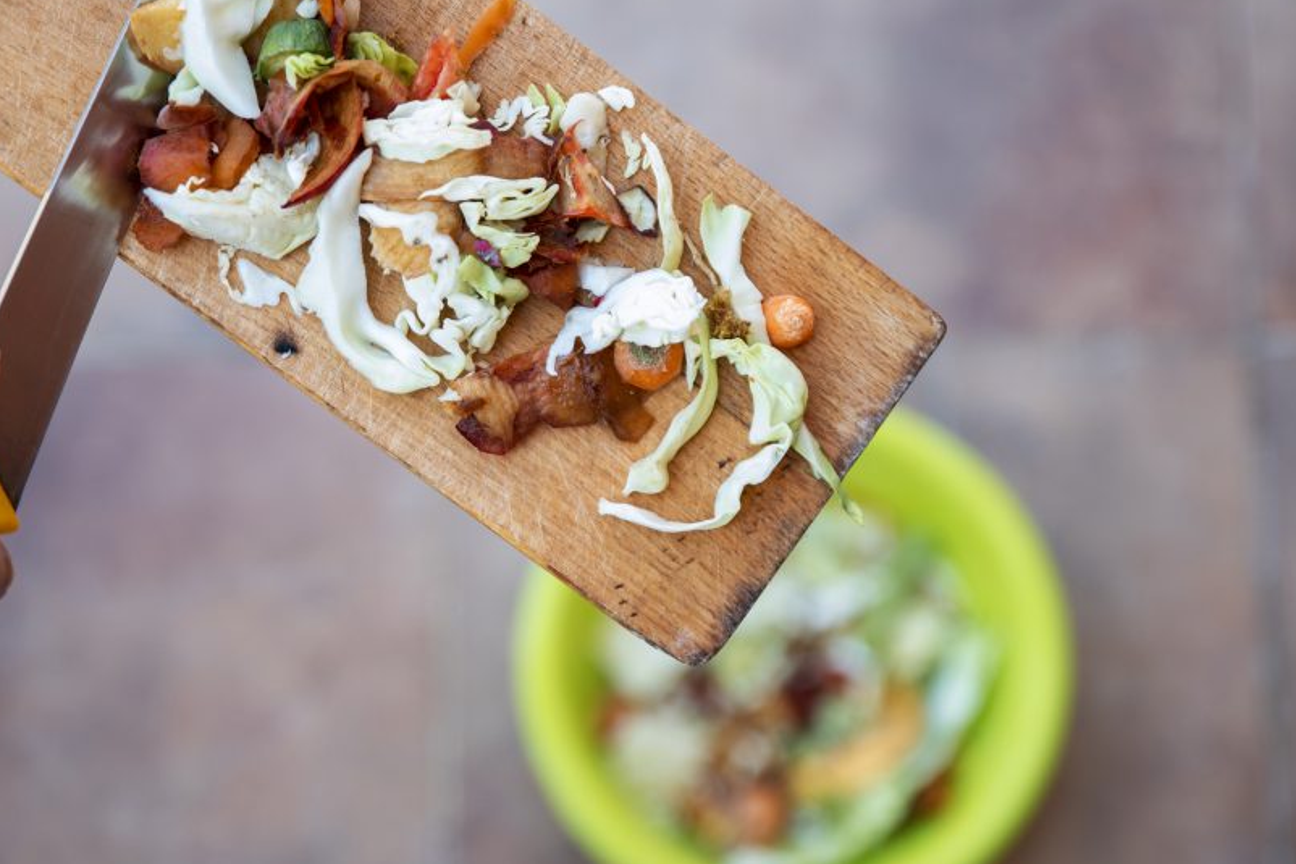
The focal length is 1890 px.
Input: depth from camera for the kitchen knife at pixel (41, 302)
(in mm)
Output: 673 millimetres
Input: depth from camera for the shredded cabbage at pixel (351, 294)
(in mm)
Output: 680 millimetres
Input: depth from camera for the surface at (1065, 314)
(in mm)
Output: 1008 millimetres
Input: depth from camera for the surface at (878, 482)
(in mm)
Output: 923 millimetres
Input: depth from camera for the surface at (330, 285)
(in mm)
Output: 676 millimetres
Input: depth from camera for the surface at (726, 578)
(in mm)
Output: 697 millimetres
